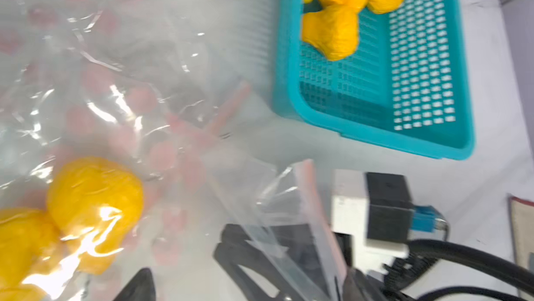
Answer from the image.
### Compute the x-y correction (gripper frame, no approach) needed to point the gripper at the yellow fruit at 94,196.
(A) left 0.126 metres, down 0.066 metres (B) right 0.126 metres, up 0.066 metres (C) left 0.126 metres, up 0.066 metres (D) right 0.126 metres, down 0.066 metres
A

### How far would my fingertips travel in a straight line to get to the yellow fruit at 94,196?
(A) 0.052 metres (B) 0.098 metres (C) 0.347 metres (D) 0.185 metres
D

